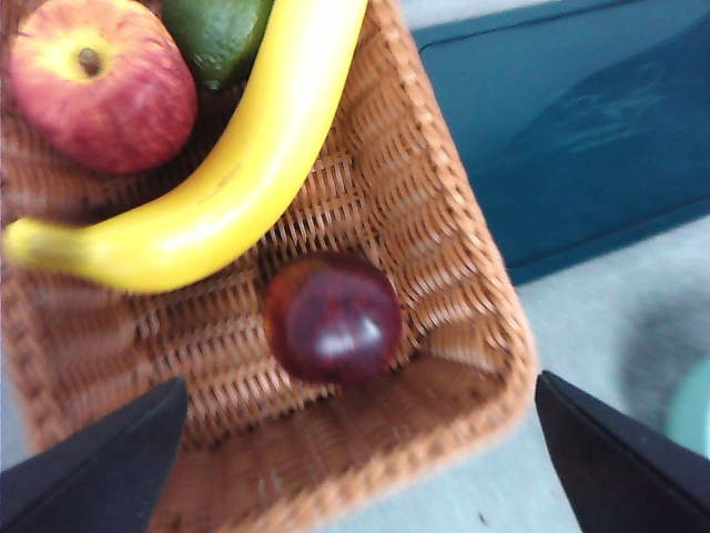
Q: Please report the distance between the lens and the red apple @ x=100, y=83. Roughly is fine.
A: The depth is 20 centimetres.
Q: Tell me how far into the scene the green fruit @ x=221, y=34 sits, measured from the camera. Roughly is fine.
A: Roughly 23 centimetres from the viewpoint.
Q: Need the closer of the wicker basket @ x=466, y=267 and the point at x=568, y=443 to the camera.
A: The point at x=568, y=443 is in front.
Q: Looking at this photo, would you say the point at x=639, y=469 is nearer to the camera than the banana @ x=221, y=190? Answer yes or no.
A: yes
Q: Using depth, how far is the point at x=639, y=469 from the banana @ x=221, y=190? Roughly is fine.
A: 19 centimetres
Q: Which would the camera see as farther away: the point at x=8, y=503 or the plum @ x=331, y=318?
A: My answer is the plum @ x=331, y=318.
